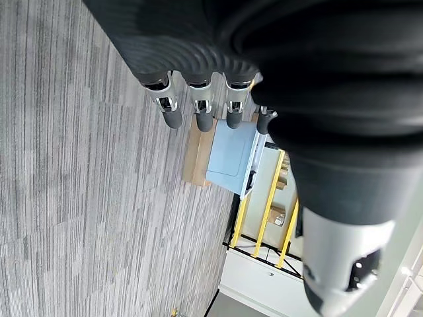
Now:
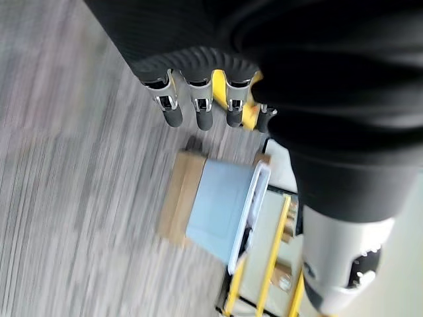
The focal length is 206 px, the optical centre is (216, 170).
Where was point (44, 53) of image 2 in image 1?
hidden
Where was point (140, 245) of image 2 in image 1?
[172, 187]
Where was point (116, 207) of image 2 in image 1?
[157, 157]
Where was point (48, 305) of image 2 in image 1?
[123, 224]
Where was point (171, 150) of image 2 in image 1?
[189, 113]
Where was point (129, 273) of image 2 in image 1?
[165, 207]
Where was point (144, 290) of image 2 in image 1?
[175, 222]
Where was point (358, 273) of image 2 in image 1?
on the gripper
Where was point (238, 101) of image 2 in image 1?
on the gripper
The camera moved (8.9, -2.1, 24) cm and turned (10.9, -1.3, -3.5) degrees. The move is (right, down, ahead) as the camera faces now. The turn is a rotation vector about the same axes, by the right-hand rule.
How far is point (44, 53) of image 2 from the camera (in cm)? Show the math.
In image 1: hidden, so can't triangulate
Depth by eye ≈ 39.3 cm
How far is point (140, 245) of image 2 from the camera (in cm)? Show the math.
In image 1: (172, 187)
Lens distortion: small
Corrected for the turn = (172, 187) rotated by (-10.9, 1.3, 3.5) degrees = (173, 225)
Shift in x = 173 − 140 = 33 px
Pixels from centre = 173 − 216 = -43 px
Depth = (focal length × move right − pixels from centre × move ahead) ÷ shift = (206 × 8.9 − (-43) × 24) ÷ 33 = (1833.4 − (-1032)) ÷ 33 = 2865.4 ÷ 33 = 86.8 cm
